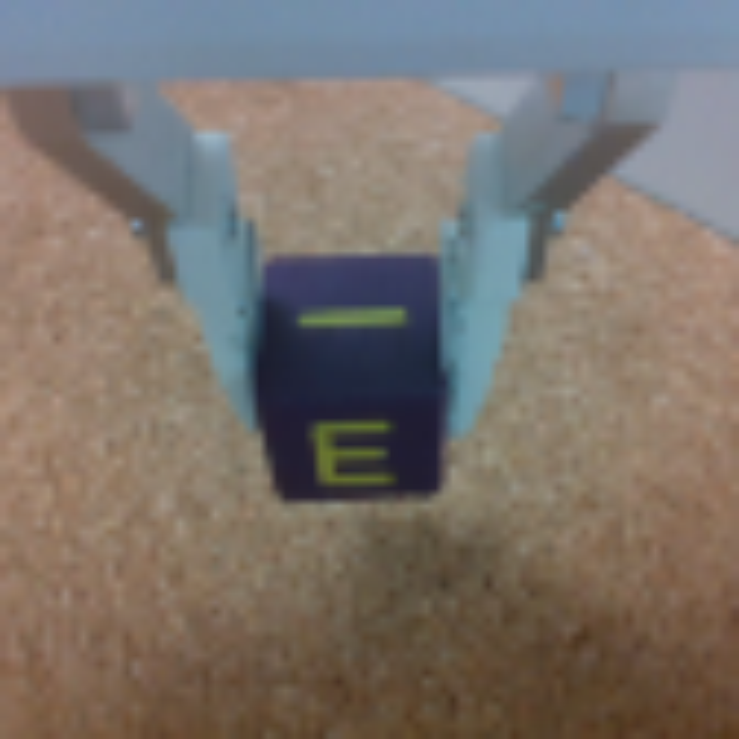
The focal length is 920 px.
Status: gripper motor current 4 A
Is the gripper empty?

No, it is holding something between its fingers.

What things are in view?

Gripper fingers, a dark lettered block, a speckled brown surface, a grey surface

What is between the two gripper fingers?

A dark purple block with yellow markings

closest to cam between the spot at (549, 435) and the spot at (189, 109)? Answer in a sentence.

In the comparison between the spot at (549, 435) and the spot at (189, 109), the closer to the camera is the spot at (549, 435).

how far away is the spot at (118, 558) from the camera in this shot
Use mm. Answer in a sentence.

Seen from the camera, the spot at (118, 558) lies at a depth of 239 millimetres.

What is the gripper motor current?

The gripper motor current is 4 A.

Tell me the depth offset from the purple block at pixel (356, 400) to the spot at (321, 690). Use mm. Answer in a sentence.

Along the optical axis, the spot at (321, 690) is offset behind the purple block at pixel (356, 400) by 43 millimetres.

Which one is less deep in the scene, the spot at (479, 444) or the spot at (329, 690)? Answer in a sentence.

Of the spot at (479, 444) and the spot at (329, 690), the shallower in depth is the spot at (329, 690).

